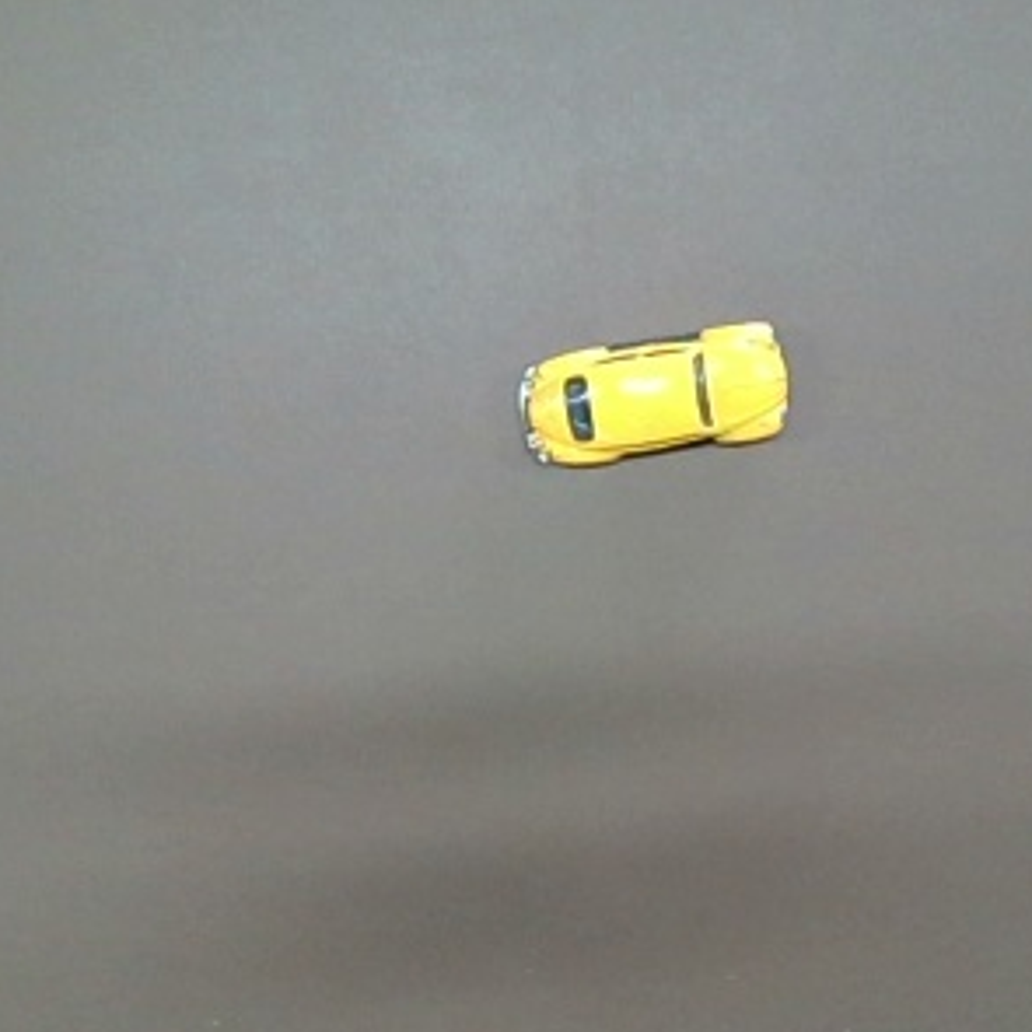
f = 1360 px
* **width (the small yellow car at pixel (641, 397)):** 4 centimeters
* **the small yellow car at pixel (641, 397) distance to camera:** 55 centimeters
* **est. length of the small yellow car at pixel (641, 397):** 11 centimeters
